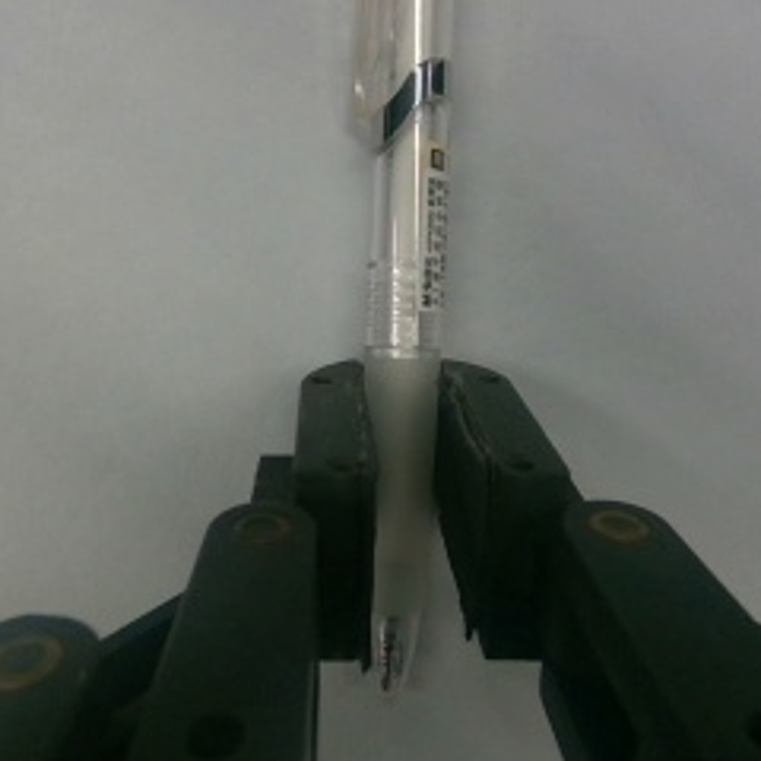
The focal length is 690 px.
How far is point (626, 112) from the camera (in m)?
0.11
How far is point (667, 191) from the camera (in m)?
0.11
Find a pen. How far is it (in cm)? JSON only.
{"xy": [407, 277], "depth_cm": 9.1}
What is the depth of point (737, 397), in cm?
11.5
